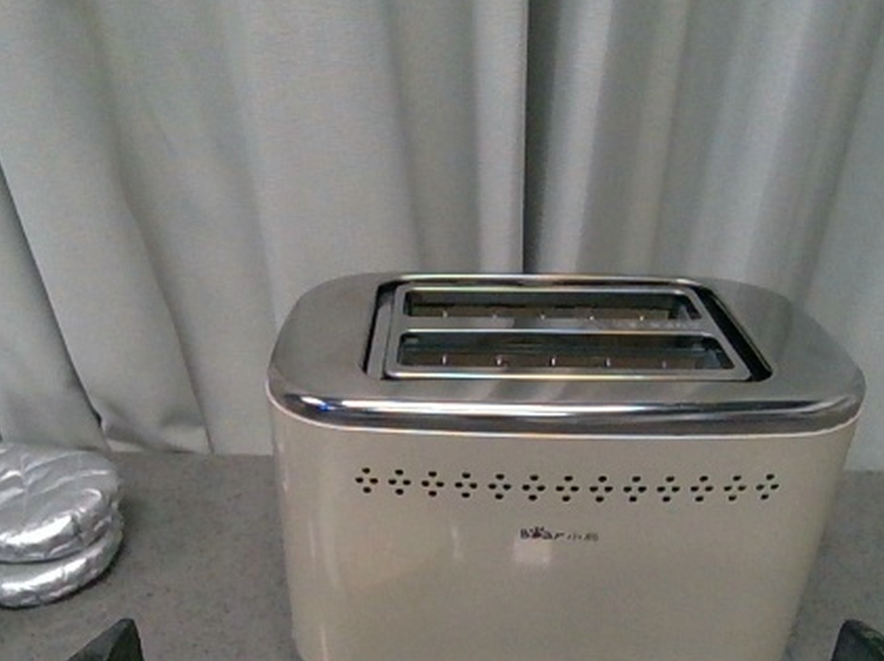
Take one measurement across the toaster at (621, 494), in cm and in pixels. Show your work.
Actual span ≈ 23.4 cm
Edge pixels: (278, 490), (833, 497)
Span in pixels = √((833 − 278)² + (497 − 490)²) = 555 px
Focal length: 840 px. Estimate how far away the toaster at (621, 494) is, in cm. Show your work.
Depth = focal length × actual span ÷ span in pixels = 840 × 23.4 ÷ 555 = 35.4 cm
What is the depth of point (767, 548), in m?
0.355
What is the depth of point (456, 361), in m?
0.364
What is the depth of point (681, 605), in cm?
37.0
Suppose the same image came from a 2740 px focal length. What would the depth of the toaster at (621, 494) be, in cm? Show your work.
Depth = focal length × actual span ÷ span in pixels = 2740 × 23.4 ÷ 555 = 115.5 cm
